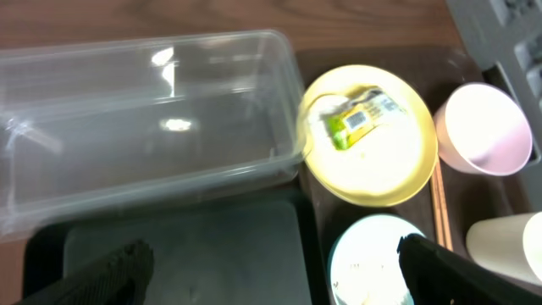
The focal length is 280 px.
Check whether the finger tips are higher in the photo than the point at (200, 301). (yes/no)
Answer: Yes.
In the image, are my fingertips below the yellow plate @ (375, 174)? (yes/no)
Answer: Yes.
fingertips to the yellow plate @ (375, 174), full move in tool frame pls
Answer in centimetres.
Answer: 12.9 centimetres right, then 10.4 centimetres down, then 22.8 centimetres forward.
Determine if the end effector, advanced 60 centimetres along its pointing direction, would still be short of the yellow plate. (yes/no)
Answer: No.
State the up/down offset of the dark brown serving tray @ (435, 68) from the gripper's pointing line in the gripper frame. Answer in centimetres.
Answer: 0.7 centimetres up.
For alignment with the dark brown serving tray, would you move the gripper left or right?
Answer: Right.
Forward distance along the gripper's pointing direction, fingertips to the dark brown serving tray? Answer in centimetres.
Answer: Roughly 35.1 centimetres.
